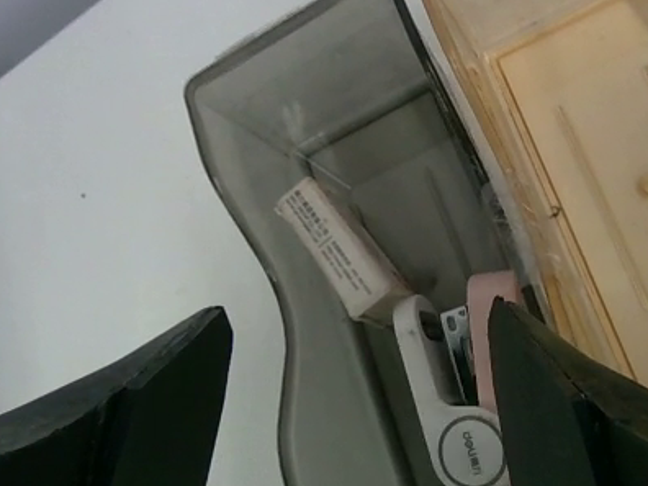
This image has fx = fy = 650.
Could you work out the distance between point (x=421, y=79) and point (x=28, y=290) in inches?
8.7 inches
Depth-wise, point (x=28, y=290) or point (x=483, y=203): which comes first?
point (x=483, y=203)
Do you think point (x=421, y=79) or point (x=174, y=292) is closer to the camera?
point (x=421, y=79)
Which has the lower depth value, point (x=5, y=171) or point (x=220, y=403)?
point (x=220, y=403)
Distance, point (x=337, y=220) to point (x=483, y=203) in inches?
2.1 inches
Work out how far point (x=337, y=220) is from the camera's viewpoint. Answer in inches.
8.7 inches
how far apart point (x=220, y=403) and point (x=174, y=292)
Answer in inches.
6.0 inches
